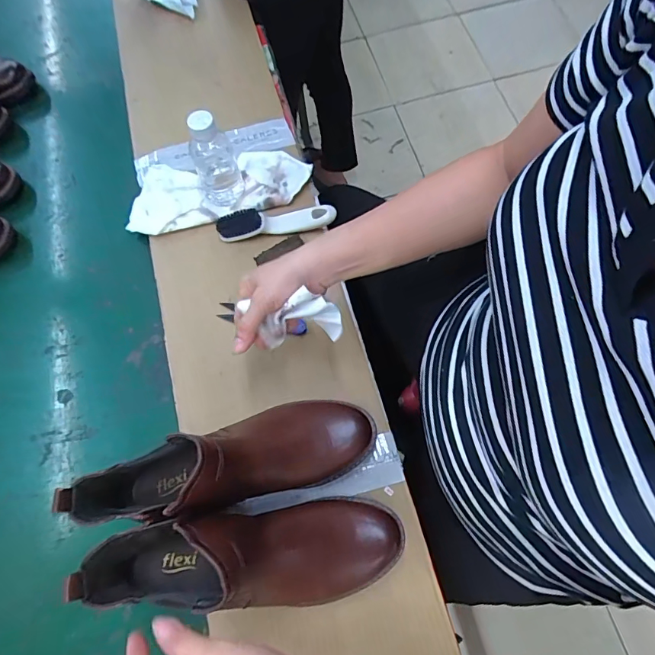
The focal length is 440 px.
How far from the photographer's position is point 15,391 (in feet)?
1.938

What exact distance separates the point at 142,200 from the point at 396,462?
510 mm

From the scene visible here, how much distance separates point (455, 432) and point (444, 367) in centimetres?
5.9

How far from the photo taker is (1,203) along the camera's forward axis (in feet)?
2.191

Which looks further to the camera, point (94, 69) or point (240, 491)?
point (94, 69)

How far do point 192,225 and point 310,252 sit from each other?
0.911 feet

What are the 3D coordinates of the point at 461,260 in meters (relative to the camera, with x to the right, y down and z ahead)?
(0.153, -0.076, 0.503)

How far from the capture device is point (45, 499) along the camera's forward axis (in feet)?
1.761

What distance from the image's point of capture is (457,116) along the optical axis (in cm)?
163.7

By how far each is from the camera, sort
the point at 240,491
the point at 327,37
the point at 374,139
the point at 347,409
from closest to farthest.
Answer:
the point at 240,491, the point at 347,409, the point at 327,37, the point at 374,139

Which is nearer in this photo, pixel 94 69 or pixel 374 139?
pixel 94 69

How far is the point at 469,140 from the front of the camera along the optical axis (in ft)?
5.410

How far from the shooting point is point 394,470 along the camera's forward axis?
50.0 cm

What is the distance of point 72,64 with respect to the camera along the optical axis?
0.791m

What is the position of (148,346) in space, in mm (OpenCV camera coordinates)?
(-250, 27, 601)

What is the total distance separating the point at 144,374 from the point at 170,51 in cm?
61.2

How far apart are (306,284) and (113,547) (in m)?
0.282

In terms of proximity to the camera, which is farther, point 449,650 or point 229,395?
point 229,395

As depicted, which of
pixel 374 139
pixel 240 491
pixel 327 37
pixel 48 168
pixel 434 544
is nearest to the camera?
pixel 240 491

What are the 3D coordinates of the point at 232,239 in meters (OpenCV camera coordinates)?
(-0.133, -0.122, 0.609)

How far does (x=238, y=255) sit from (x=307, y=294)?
0.773 ft

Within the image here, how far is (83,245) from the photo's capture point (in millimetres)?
659

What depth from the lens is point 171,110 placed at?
0.807 meters
